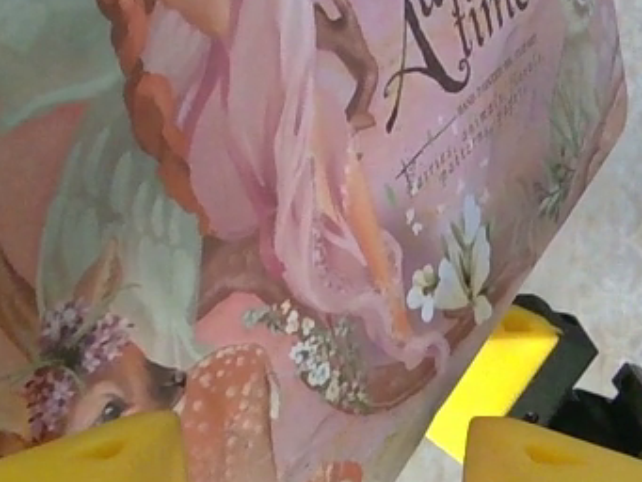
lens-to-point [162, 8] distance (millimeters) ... 102
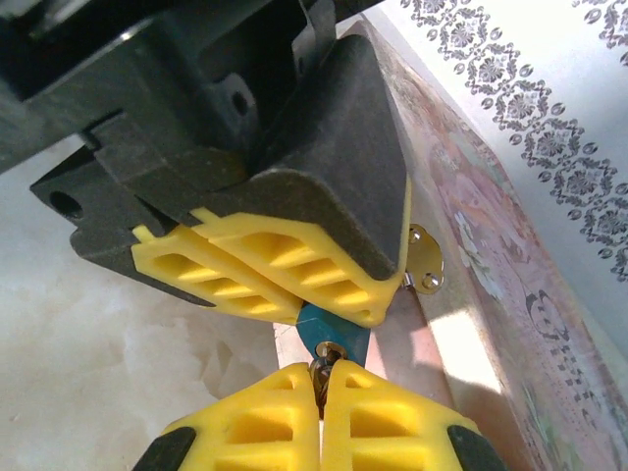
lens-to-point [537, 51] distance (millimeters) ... 453
